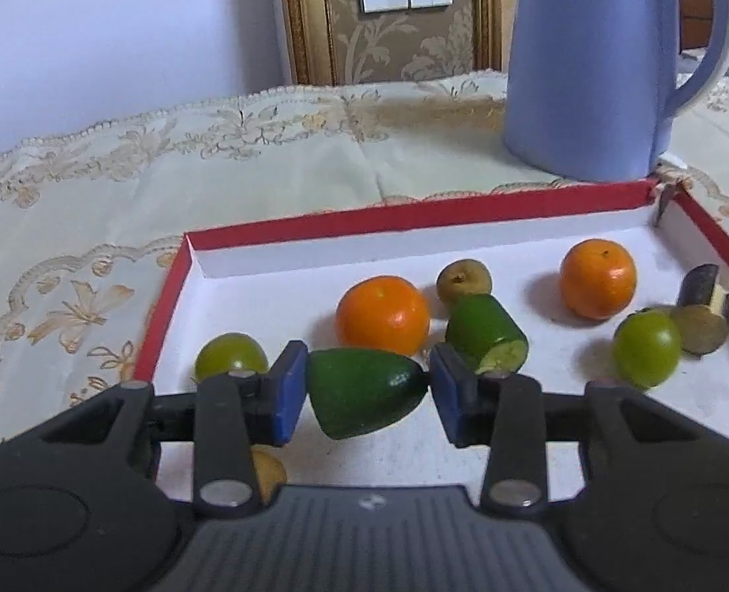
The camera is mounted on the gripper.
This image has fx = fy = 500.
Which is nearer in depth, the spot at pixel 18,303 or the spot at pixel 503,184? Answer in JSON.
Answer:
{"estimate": "spot at pixel 18,303"}
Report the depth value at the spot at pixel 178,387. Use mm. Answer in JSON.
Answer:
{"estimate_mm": 237}
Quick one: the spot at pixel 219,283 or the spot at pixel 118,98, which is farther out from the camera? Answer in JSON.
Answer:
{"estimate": "spot at pixel 118,98"}
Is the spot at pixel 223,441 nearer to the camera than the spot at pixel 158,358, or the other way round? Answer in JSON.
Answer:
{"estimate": "spot at pixel 223,441"}
